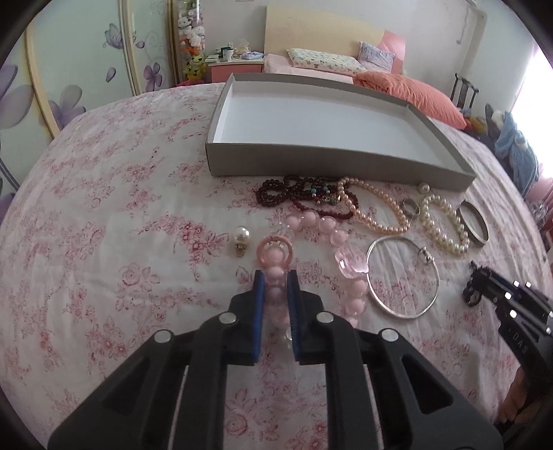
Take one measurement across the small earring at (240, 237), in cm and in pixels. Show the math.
Physical span ≈ 2.1 cm
Opposite edges: (240, 225), (240, 257)
Apparent span = 257 − 225 = 32 px
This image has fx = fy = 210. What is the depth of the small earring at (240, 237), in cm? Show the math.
Distance = focal length × physical span ÷ apparent span = 210 × 2.1 ÷ 32 = 13.8 cm
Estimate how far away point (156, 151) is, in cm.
19.4
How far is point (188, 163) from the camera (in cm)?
18.5
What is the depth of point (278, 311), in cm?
11.7
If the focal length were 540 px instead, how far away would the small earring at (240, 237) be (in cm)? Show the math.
Distance = focal length × physical span ÷ apparent span = 540 × 2.1 ÷ 32 = 35.4 cm
